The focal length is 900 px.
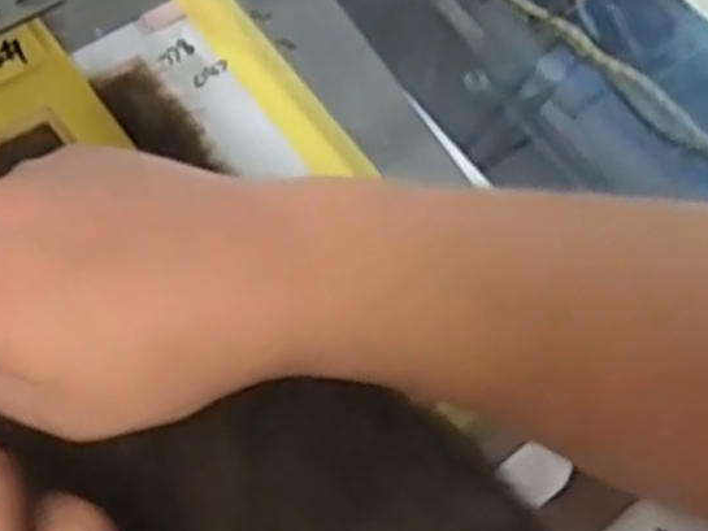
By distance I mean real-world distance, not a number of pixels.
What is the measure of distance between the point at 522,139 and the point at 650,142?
0.191 ft

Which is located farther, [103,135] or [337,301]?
[103,135]

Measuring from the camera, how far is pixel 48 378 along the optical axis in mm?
241

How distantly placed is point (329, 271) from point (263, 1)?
192 millimetres

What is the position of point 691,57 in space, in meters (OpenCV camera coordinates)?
(0.157, -0.100, 0.466)

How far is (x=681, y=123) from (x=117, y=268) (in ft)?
0.97

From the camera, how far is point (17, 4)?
35.4 cm

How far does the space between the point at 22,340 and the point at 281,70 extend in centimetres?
20.4

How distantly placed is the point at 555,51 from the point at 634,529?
0.21 m

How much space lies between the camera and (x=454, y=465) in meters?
0.33

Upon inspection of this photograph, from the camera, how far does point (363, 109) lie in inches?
15.96

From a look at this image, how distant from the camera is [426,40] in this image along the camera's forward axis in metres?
0.43

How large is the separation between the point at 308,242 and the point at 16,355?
0.09 metres

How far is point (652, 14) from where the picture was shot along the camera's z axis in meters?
0.47

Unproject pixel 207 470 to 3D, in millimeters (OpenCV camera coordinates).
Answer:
(-50, 70, 303)

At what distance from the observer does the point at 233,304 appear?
0.839ft

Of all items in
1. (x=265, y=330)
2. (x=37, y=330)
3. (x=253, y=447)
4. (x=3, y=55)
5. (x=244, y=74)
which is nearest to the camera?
(x=37, y=330)

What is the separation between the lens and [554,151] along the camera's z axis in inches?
16.49

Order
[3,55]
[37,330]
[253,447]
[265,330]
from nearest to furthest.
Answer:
[37,330] < [265,330] < [253,447] < [3,55]

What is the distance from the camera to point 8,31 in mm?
350

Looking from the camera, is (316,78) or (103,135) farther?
(316,78)

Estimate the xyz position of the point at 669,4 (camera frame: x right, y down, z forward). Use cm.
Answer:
(15.0, -12.8, 47.4)

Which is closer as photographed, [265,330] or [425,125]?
[265,330]
